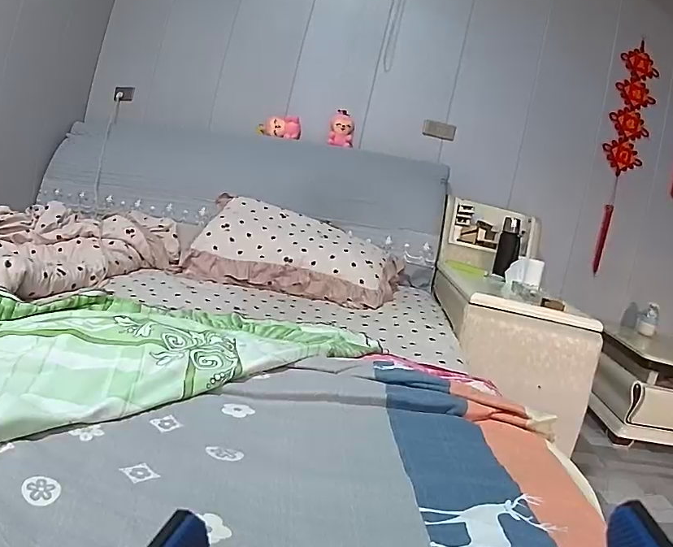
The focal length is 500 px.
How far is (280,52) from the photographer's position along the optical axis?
2.45 metres

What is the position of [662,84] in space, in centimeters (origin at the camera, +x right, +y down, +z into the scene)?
(176.6, -118.6, 227.6)

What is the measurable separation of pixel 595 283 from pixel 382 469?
234.6cm

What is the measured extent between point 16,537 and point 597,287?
2.75 meters

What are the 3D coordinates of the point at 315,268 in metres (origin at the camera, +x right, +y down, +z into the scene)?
(-0.073, -0.018, 1.774)

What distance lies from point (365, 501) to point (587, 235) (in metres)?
2.39

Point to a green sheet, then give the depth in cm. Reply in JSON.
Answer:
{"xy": [66, 364], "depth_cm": 70.9}

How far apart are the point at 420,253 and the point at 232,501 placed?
1762 millimetres

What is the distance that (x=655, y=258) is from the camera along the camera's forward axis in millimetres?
2424

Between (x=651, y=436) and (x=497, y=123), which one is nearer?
(x=651, y=436)

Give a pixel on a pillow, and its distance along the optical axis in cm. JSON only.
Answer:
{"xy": [293, 250], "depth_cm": 184.0}

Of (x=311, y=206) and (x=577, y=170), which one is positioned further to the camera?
(x=577, y=170)

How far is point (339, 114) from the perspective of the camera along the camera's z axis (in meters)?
2.43

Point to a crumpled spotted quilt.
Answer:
(1,250)

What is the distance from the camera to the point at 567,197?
7.970ft

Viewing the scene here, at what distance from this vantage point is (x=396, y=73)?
2.42 metres

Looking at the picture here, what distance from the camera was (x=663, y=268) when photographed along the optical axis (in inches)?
95.50

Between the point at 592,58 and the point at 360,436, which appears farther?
the point at 592,58

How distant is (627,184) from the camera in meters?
2.38

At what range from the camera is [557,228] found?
2458 millimetres
